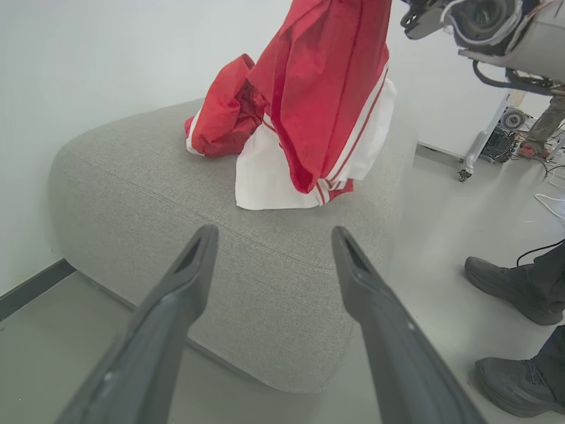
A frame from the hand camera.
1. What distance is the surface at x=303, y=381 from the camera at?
Around 16.1 in
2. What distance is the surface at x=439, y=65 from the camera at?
Around 59.9 in
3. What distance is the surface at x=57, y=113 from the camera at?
Around 19.0 in
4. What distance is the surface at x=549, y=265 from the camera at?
Around 28.0 in
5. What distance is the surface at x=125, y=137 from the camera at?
Around 18.2 in
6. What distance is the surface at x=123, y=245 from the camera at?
Around 16.4 in
